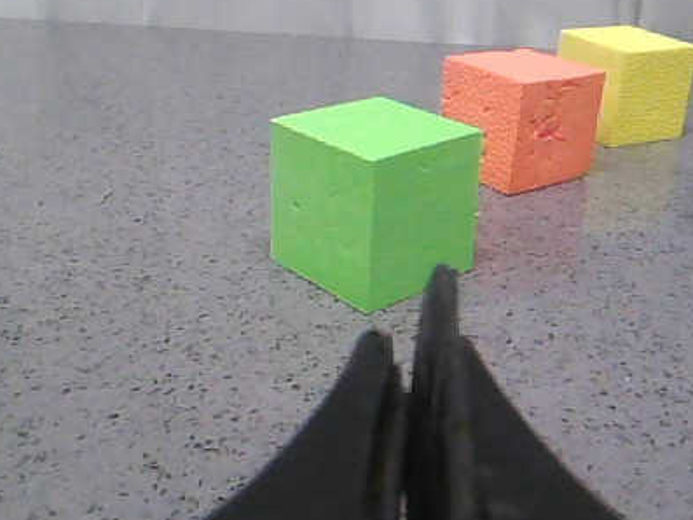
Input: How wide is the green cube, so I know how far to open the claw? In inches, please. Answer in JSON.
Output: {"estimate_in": 3.3}
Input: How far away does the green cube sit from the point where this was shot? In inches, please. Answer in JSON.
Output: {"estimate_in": 11.8}
